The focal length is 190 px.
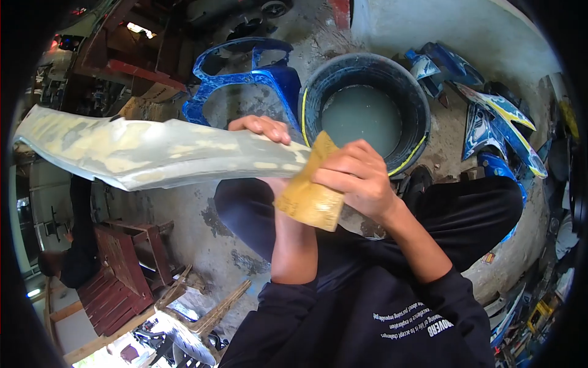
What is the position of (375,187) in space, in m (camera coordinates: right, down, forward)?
(0.088, -0.003, 0.200)

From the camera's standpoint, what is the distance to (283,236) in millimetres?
278

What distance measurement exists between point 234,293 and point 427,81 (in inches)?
48.46

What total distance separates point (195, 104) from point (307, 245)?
1.825ft

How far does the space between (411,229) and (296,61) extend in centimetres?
75.3

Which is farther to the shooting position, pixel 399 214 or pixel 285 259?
pixel 285 259

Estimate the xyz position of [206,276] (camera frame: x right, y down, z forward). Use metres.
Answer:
(-0.542, 0.511, 0.939)

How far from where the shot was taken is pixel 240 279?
2.863 ft

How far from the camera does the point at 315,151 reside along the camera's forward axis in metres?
0.245

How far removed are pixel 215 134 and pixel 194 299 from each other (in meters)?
1.375

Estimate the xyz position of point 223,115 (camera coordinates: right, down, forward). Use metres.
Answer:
(-0.340, -0.345, 0.777)

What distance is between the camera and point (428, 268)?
0.243m

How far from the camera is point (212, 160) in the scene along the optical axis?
0.477 feet

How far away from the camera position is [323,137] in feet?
0.852

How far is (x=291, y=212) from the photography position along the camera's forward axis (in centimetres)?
20.4

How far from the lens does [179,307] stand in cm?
110.9

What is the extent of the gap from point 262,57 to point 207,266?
1.110m

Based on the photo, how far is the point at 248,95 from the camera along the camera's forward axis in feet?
2.407

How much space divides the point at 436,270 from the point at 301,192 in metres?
0.279
